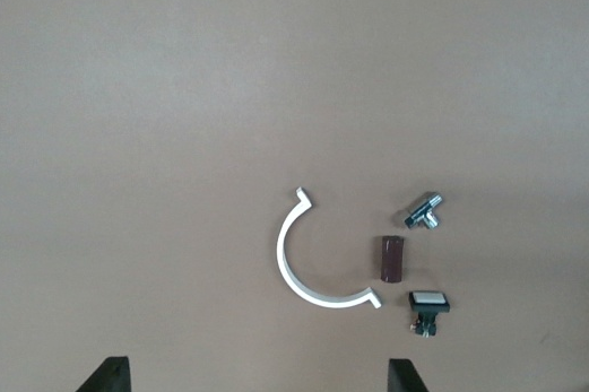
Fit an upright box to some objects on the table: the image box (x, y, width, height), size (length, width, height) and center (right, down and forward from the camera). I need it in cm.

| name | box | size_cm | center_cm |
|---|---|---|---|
| black clamp | [409, 291, 41, 47] | [6.2, 4.9, 3.0] | [18.5, 16.7, 61.0] |
| white curved plastic part | [277, 188, 104, 120] | [19.6, 9.3, 2.0] | [3.0, 9.5, 61.4] |

